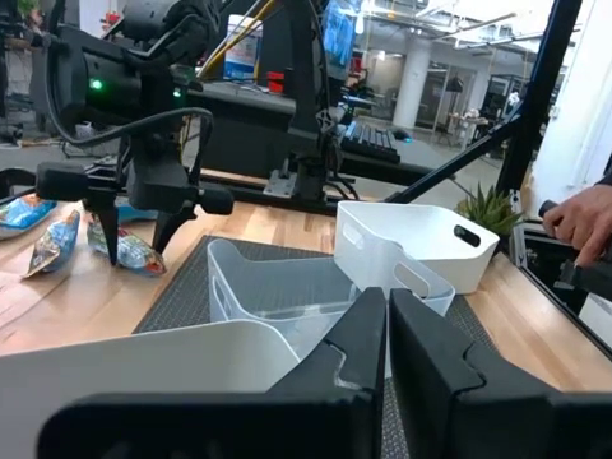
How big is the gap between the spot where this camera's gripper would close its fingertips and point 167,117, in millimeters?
345

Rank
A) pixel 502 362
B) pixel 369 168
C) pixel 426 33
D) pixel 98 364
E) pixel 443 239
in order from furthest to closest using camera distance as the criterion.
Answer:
1. pixel 426 33
2. pixel 369 168
3. pixel 443 239
4. pixel 98 364
5. pixel 502 362

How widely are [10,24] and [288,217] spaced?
367.0 centimetres

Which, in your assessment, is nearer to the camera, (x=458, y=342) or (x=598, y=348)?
(x=458, y=342)

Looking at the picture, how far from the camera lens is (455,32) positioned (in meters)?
3.76

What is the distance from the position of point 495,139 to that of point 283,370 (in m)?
0.62

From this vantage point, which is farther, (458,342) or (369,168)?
(369,168)

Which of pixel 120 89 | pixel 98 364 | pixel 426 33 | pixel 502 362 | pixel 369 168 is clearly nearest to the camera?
pixel 502 362

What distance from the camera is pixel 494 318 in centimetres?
48.5

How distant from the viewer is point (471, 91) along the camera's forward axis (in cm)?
379.4

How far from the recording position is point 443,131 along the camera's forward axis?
12.917 ft

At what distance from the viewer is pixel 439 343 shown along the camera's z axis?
71 mm

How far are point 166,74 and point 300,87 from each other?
31.5 centimetres

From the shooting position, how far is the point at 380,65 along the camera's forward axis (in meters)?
3.96

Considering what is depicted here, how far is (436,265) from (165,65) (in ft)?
1.18

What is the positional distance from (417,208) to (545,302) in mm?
223

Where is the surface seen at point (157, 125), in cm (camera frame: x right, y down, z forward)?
(-13.9, -9.8, 40.6)

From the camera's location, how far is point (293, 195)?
0.77 meters

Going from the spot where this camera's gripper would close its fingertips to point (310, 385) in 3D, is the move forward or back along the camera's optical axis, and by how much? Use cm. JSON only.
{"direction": "back", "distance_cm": 4.9}

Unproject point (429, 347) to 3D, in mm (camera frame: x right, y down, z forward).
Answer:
(21, 21, 70)

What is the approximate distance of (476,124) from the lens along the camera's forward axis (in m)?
3.83

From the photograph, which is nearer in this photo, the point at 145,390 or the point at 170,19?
the point at 145,390

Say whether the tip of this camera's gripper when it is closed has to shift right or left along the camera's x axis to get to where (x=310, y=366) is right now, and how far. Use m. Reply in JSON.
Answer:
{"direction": "left", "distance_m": 0.021}

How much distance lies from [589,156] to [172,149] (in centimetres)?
314.6

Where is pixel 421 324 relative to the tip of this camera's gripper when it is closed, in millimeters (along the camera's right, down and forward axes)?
(1, -1, -28)

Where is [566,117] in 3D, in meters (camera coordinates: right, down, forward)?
(1.918, -0.824, 2.846)

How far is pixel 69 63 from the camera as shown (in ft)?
1.20
